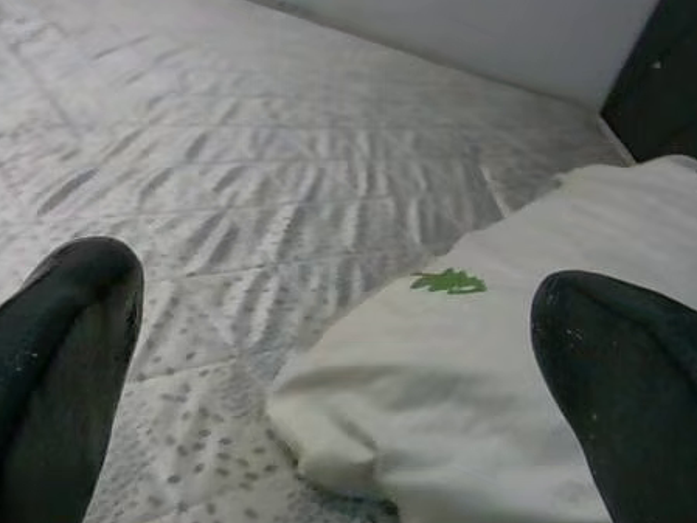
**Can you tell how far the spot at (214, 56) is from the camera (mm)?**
1004

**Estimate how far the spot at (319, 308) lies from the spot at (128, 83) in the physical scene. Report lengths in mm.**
473

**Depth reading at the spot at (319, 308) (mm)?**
554

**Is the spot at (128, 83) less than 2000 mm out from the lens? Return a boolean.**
true

